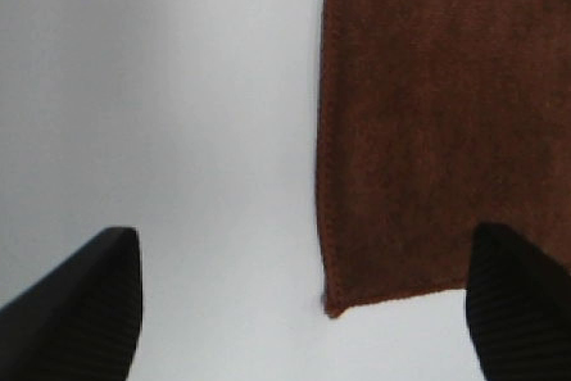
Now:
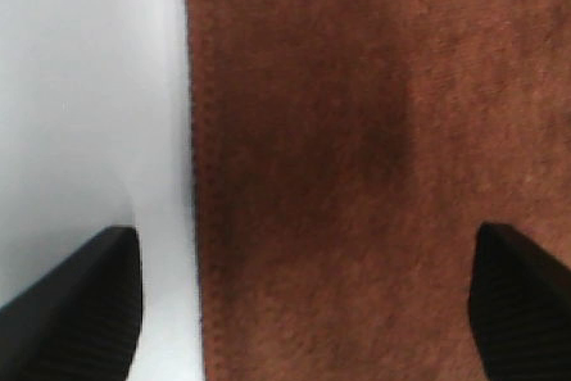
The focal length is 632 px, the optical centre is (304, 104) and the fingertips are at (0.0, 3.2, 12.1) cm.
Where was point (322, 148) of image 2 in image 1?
[404, 42]
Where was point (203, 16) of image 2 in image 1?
out of view
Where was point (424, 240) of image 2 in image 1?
[469, 129]
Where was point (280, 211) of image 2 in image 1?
[374, 77]
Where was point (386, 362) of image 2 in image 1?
[438, 214]
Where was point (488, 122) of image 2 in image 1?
[518, 53]
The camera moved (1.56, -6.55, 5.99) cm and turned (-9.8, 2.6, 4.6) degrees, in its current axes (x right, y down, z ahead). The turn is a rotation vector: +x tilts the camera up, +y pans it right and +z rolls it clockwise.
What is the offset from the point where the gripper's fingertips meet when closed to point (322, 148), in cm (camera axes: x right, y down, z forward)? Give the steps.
In image 1: (404, 42)
Lens distortion: small
Without the rotation = (404, 42) rotated by (9.8, -2.6, -4.6) degrees = (368, -76)
Parallax in y = -76 - 148 = -224 px
Pixels from centre = -76 - 104 = -180 px
Depth = (focal length · move down - pixels from centre · move ahead) / parallax = (632 · (-6.55) - (-180) · 5.99) / (-224) = (-4139.6 - (-1078.2)) / (-224) = -3061.4 / (-224) = 13.7 cm
Right of the camera = (x - centre x) · depth / focal length = (322 - 304) · 13.7 / 632 = 0.4 cm
Down from the camera = (y - centre y) · depth / focal length = (148 - 104) · 13.7 / 632 = 1.0 cm
From the fingertips = (right, down, depth) - fingertips = (0.4, 1.0, 13.7) - (0.0, 3.2, 12.1) = (0.4, -2.2, 1.6) cm
Between the fingers? no
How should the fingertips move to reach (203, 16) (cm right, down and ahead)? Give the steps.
In image 1: out of view, so can't triangulate
Estimated depth ≈ 11.8 cm
Right of the camera = (x - centre x) · depth / focal length = (203 - 304) · 11.8 / 632 = -1.9 cm
Down from the camera = (y - centre y) · depth / focal length = (16 - 104) · 11.8 / 632 = -1.6 cm
From the fingertips = (right, down, depth) - fingertips = (-1.9, -1.6, 11.8) - (0.0, 3.2, 12.1) = (-1.9, -4.8, -0.3) cm
Between the fingers? no
